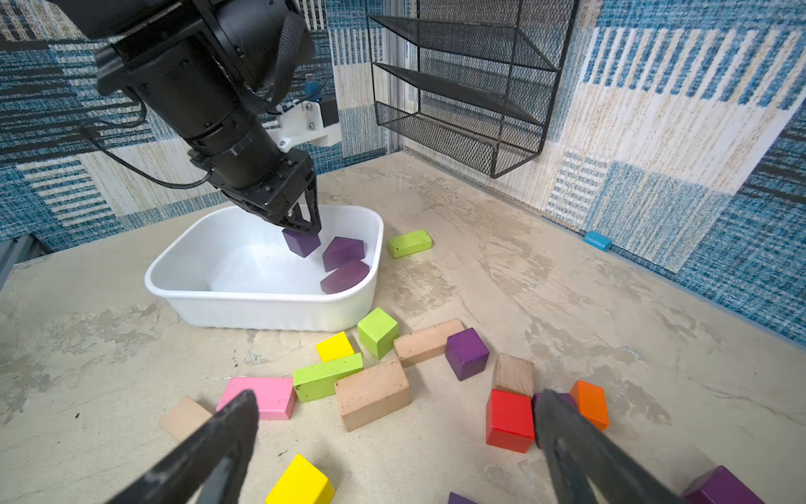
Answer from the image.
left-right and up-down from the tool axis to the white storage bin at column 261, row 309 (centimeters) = left: 14 / down: 9
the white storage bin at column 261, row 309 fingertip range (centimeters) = 24
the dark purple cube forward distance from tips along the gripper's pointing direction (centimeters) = 25
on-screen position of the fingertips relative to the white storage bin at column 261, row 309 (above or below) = below
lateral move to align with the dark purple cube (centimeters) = left: 12
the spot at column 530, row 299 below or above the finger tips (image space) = above
